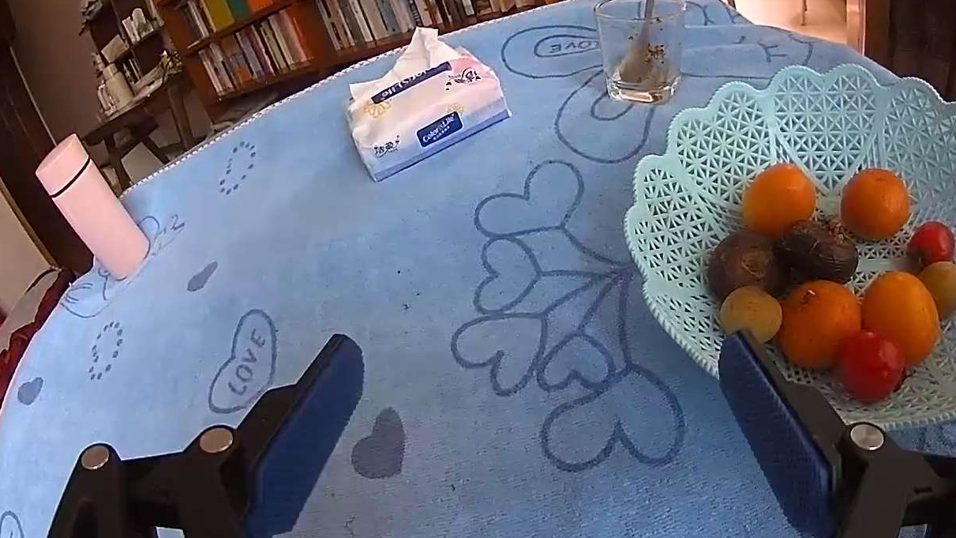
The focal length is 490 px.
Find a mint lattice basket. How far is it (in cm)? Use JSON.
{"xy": [841, 122], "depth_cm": 24.9}
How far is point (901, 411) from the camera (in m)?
0.124
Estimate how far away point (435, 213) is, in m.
0.327
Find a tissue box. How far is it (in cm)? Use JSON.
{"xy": [437, 96], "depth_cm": 37.5}
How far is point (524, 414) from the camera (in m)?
0.205
